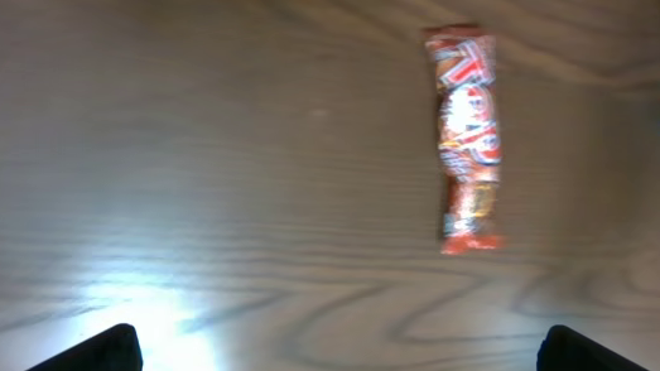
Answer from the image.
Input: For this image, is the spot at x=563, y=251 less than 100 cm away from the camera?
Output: Yes.
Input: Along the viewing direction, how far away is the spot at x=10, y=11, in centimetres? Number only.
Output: 20
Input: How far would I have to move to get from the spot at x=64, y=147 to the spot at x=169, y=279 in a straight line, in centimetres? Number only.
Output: 10
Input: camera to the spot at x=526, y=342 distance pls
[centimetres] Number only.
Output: 42
